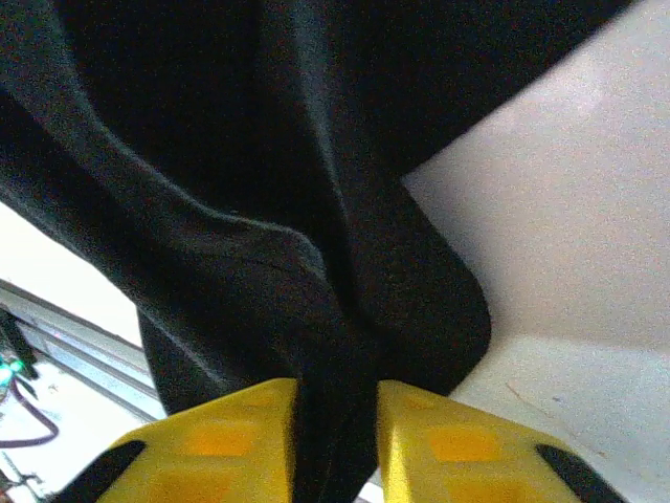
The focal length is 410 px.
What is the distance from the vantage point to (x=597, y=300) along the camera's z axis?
71 mm

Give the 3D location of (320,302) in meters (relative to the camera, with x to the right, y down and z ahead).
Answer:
(-0.003, 0.012, 0.097)

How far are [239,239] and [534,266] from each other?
67 millimetres

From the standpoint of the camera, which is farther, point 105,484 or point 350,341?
point 350,341

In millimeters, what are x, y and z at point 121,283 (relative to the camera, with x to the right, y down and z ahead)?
(-68, 10, 131)

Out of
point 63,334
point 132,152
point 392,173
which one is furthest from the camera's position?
point 63,334

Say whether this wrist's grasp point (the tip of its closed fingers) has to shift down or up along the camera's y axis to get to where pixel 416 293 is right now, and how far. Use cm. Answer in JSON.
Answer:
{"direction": "up", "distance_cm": 2.5}

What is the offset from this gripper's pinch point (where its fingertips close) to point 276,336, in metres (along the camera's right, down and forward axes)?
(-0.017, -0.010, 0.020)

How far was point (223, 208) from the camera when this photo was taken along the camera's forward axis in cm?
9.9

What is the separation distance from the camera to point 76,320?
0.230m

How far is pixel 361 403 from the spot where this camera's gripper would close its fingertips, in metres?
0.006

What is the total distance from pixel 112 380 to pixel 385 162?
0.245 m

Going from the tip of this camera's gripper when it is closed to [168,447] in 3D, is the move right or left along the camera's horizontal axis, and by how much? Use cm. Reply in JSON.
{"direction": "left", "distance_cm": 2.7}

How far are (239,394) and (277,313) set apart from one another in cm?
3.1

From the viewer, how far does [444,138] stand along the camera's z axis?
72 millimetres

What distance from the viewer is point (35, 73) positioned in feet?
0.381

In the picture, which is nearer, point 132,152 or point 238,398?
point 238,398

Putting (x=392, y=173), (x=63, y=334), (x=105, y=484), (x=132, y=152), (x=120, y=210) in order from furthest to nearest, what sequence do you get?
(x=63, y=334) → (x=120, y=210) → (x=132, y=152) → (x=392, y=173) → (x=105, y=484)

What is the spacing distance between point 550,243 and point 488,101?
27 millimetres

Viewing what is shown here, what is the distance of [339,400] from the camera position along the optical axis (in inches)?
3.87

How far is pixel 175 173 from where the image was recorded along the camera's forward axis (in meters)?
0.101

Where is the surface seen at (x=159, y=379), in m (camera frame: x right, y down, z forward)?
(-0.073, 0.054, 0.173)

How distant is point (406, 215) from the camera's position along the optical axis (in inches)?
3.11

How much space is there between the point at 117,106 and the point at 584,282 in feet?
0.351

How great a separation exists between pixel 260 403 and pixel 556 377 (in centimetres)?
6.1

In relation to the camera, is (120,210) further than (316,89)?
Yes

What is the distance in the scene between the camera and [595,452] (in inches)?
3.48
